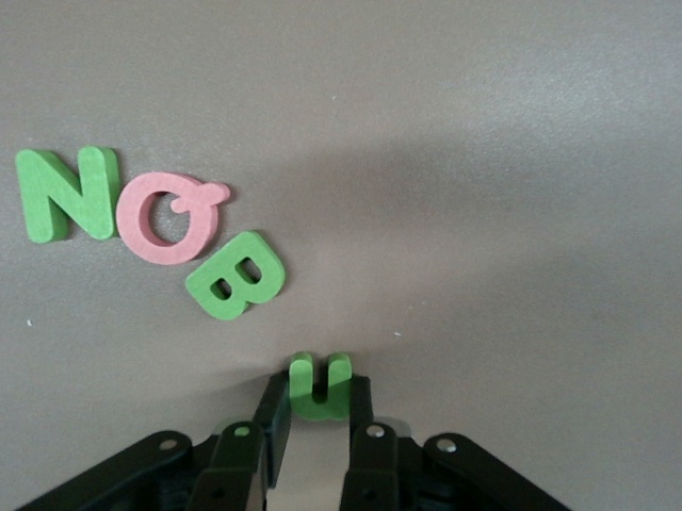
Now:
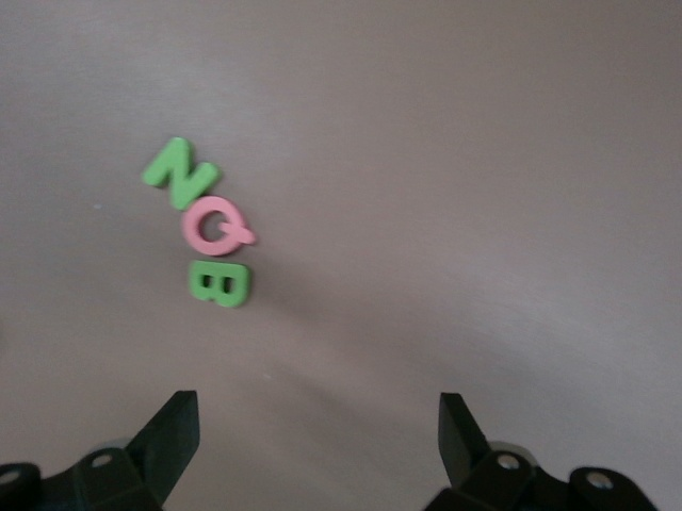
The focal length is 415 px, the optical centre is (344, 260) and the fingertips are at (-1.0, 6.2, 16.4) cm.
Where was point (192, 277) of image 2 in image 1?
[203, 299]
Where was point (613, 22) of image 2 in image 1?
out of view
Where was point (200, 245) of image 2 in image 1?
[174, 253]
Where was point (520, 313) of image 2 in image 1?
out of view
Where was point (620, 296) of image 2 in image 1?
out of view
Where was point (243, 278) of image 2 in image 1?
[259, 244]
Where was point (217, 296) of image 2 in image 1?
[251, 294]
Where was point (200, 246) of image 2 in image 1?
[175, 254]
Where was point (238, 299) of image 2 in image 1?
[279, 273]
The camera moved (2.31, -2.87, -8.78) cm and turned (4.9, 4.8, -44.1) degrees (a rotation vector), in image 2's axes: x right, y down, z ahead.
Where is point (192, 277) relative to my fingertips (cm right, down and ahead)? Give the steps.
Same point in image 1: (203, 299)
Lens distortion: small
With the camera's turn undone = (203, 299) rotated by (-4.9, -4.8, 44.1) degrees = (166, 207)
Shift in y = 207 - 277 = -70 px
Pixels from centre = 207 - 260 = -53 px
Depth = (focal length * move down - pixels from centre * move ahead) / shift = (415 * (-2.87) - (-53) * (-8.78)) / (-70) = (-1191.05 - 465.34) / (-70) = -1656.39 / (-70) = 23.7 cm
Right of the camera = (x - centre x) * depth / focal length = (192 - 344) * 23.7 / 415 = -8.7 cm
Down from the camera = (y - centre y) * depth / focal length = (277 - 260) * 23.7 / 415 = 1.0 cm
Offset = (right, down, depth) - fingertips = (-8.7, 1.0, 23.7) - (-1.0, 6.2, 16.4) = (-7.7, -5.2, 7.3) cm
Would the fingertips close on that exact spot? no
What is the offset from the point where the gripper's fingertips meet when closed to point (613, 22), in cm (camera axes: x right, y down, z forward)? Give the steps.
Same point in image 1: out of view, so can't triangulate
Depth ≈ 23.5 cm
Right of the camera ≈ 15.4 cm
Down from the camera ≈ -13.6 cm
Offset = (right, down, depth) - fingertips = (15.4, -13.6, 23.5) - (-1.0, 6.2, 16.4) = (16.4, -19.8, 7.1) cm
Would the fingertips close on that exact spot? no
